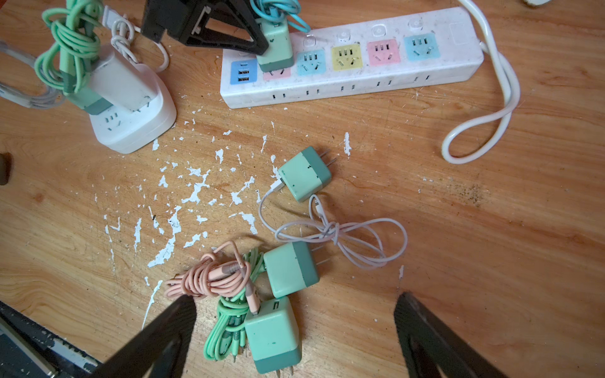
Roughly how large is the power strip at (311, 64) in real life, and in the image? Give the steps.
Physical size: about 29.8 cm
Opposite edges: (221, 78), (479, 41)
Apparent size = sqrt((479 - 221)^2 + (78 - 41)^2) = 261 px
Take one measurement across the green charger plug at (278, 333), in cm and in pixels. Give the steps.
Physical size: about 4.4 cm
Opposite edges: (248, 342), (298, 328)
Apparent size = sqrt((298 - 248)^2 + (342 - 328)^2) = 52 px
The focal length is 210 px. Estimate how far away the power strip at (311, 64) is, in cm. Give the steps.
Distance = focal length * physical size / apparent size = 210 * 29.8 / 261 = 24.0 cm
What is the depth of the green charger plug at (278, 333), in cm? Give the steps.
Distance = focal length * physical size / apparent size = 210 * 4.4 / 52 = 17.8 cm
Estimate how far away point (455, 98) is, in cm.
25.2
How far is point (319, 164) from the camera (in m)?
0.225
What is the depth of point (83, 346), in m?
0.230
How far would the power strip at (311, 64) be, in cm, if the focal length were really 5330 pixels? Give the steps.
Distance = focal length * physical size / apparent size = 5330 * 29.8 / 261 = 608.6 cm
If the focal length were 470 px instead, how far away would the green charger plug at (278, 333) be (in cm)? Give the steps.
Distance = focal length * physical size / apparent size = 470 * 4.4 / 52 = 39.8 cm
